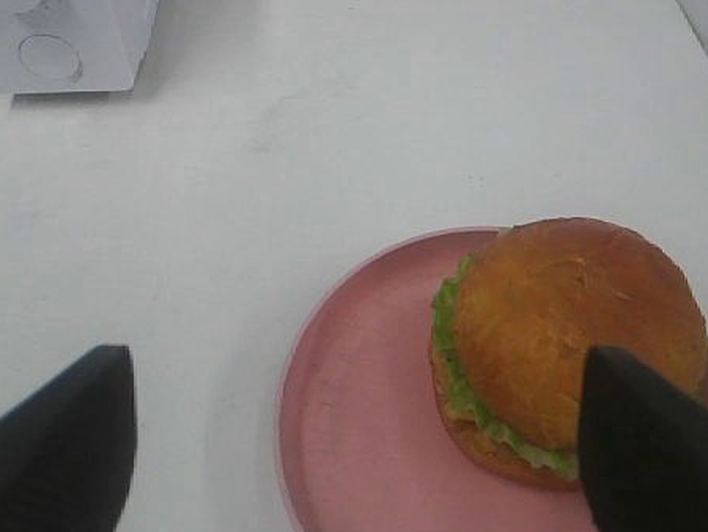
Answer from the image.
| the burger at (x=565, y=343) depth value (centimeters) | 29.5 |
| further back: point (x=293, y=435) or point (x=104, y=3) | point (x=104, y=3) |
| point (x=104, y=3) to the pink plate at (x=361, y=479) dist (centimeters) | 30.6 |
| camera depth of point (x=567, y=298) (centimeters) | 30.0 |
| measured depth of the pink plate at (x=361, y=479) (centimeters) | 36.3 |
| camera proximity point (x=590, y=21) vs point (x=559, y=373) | point (x=559, y=373) |
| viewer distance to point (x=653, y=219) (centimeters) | 46.1 |
